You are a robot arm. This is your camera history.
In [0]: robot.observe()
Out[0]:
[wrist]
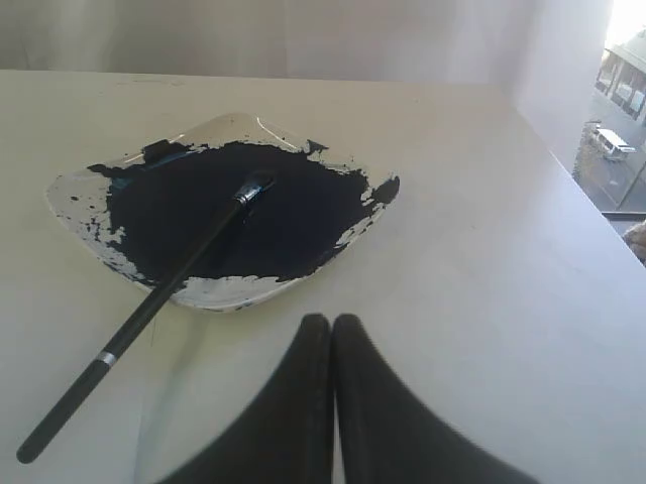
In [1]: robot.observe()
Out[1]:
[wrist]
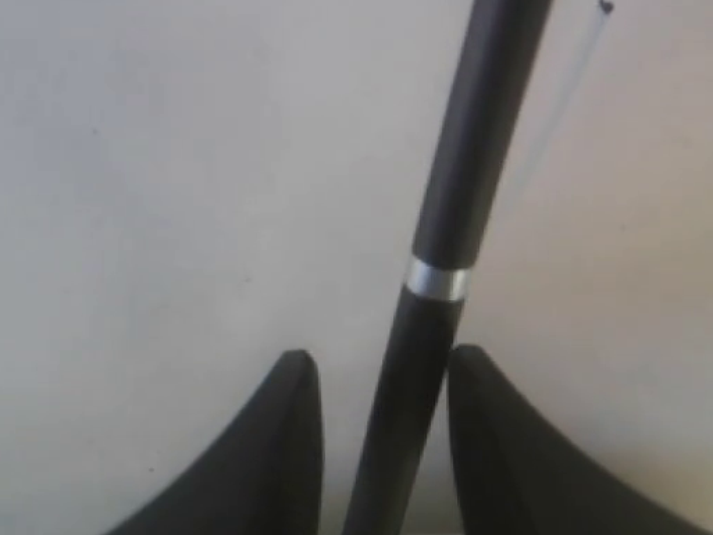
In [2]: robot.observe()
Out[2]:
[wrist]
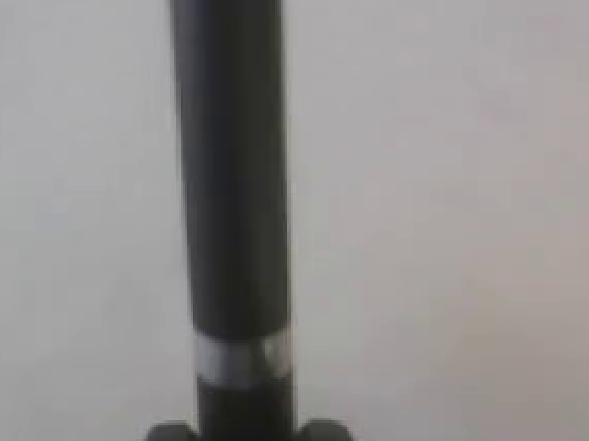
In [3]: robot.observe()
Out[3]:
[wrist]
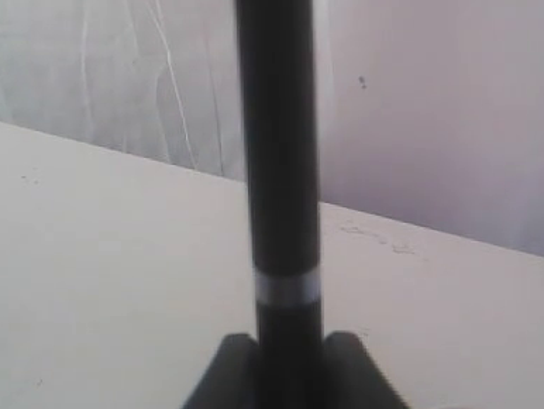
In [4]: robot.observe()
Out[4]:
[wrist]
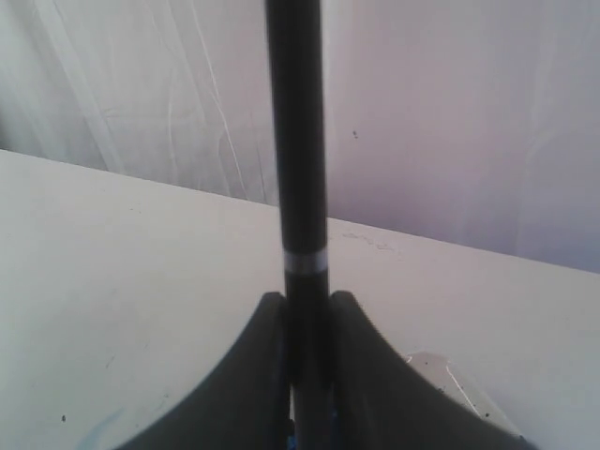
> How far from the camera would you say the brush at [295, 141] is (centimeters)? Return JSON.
{"result_cm": 8.6}
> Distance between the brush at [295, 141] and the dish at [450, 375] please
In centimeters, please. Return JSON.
{"result_cm": 38.9}
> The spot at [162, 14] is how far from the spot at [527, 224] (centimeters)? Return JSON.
{"result_cm": 61.1}
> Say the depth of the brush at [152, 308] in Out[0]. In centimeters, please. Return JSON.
{"result_cm": 29.8}
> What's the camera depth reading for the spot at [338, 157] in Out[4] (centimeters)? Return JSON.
{"result_cm": 69.3}
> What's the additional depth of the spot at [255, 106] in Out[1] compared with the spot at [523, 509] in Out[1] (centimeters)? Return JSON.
{"result_cm": 5.3}
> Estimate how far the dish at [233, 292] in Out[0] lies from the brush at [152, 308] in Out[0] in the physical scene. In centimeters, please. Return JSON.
{"result_cm": 6.1}
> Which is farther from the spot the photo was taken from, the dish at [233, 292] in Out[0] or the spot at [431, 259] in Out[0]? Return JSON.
{"result": "spot at [431, 259] in Out[0]"}
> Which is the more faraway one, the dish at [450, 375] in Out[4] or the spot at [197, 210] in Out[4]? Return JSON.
{"result": "spot at [197, 210] in Out[4]"}
